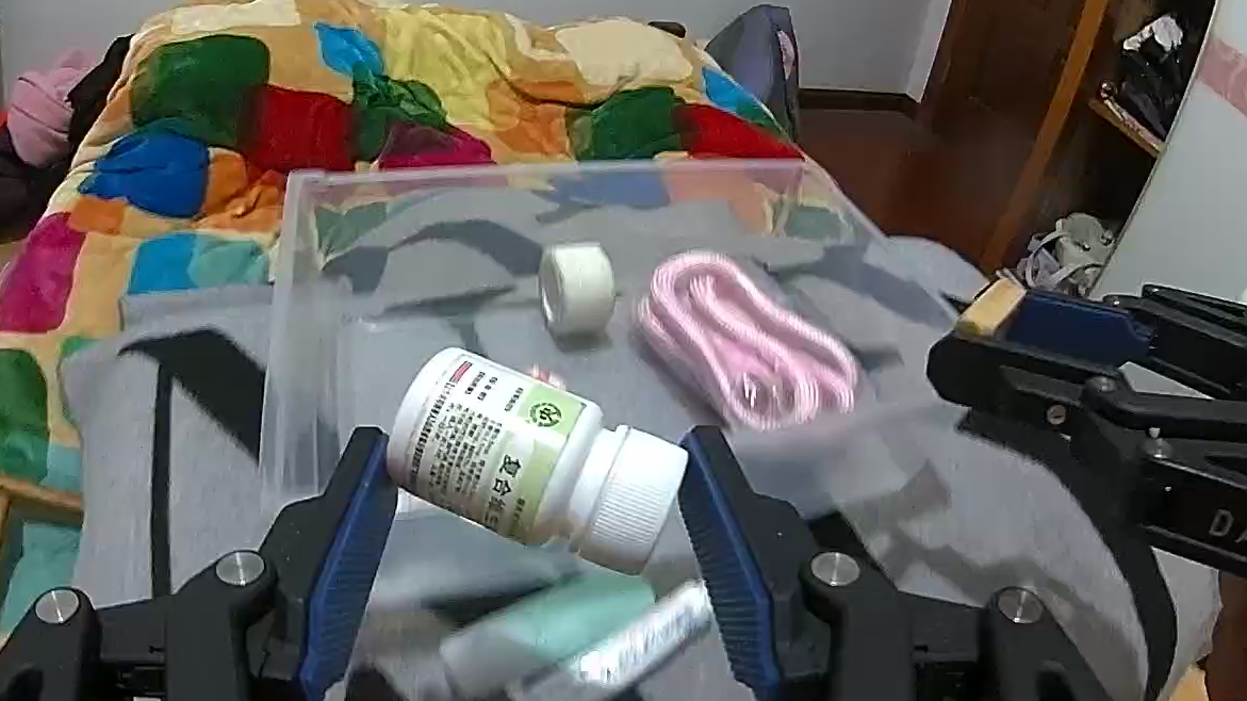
> Starting at the camera, which would the arm touch after the shorter straight move, the white tape roll or the white pill bottle at 489,442? Answer in JSON.
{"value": "the white pill bottle"}
> If you pan a magnifier downward starting at the photo's top edge, which of the white pill bottle at 489,442 or the white tape roll does it pass over first? Answer in JSON.
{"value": "the white tape roll"}
